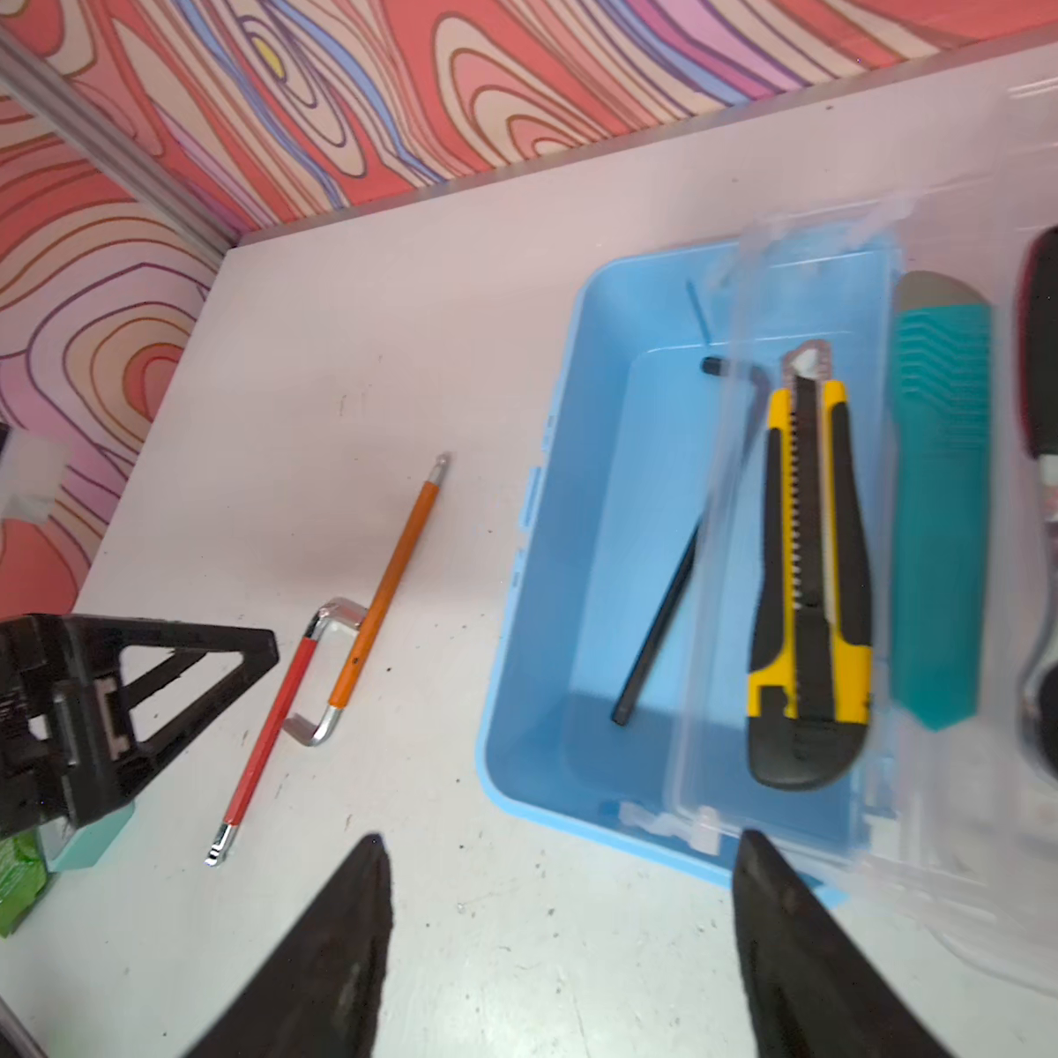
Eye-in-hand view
From the camera's view, relative to the light blue tool kit case at [515, 641], the yellow utility knife at [810, 588] is on the right.
Moving the light blue tool kit case at [515, 641] over to the teal knife at [934, 513] requires a horizontal shift in the frame to the right.
Given the location of the light blue tool kit case at [515, 641], the move that brings the black hex key at [660, 623] there in camera terms is 8 cm left, 0 cm down and 3 cm back.
The depth of the teal knife at [934, 513] relative to the black hex key at [660, 623], from the camera's perspective: closer.
